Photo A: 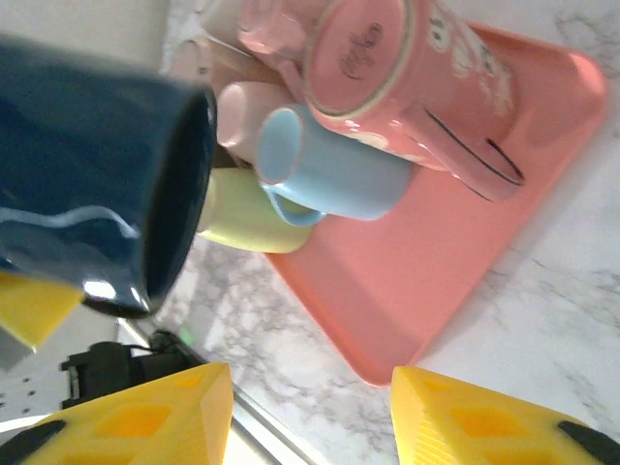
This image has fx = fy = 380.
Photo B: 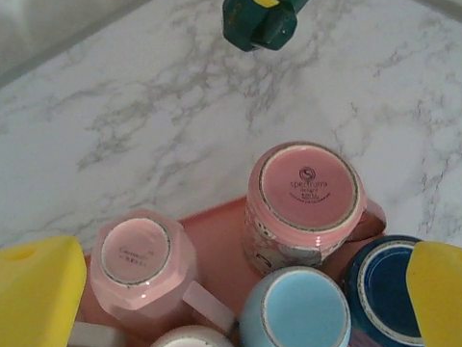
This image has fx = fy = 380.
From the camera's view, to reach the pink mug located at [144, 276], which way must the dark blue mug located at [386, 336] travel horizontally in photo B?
Left
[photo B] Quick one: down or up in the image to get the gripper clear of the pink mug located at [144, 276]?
Up
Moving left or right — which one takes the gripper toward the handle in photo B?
Left
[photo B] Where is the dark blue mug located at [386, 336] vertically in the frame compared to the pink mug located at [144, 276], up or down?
Down
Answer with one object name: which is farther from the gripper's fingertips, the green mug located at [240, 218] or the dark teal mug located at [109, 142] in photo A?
The green mug
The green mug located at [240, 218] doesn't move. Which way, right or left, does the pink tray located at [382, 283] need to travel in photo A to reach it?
Left
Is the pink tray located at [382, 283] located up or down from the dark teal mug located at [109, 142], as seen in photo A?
Down
